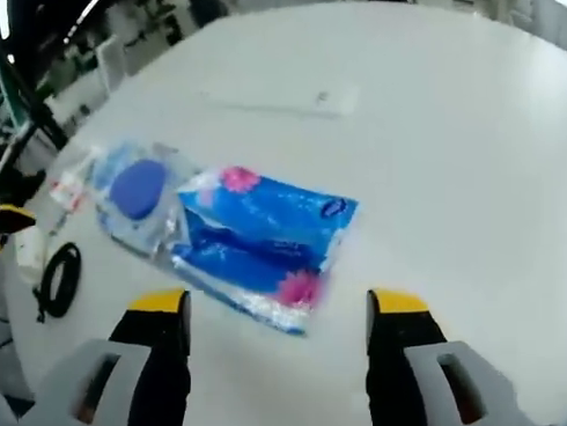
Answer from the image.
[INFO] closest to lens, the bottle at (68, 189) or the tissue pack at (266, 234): The tissue pack.
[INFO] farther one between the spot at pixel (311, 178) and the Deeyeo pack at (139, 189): The Deeyeo pack at (139, 189).
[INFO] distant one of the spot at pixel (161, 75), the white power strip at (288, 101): The spot at pixel (161, 75).
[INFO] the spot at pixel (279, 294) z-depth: 15.9 cm.
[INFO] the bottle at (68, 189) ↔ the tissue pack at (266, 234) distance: 33.5 cm.
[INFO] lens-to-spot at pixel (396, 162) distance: 19.4 cm.
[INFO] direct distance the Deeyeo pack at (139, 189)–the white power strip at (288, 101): 20.7 cm.
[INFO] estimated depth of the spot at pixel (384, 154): 20.2 cm.
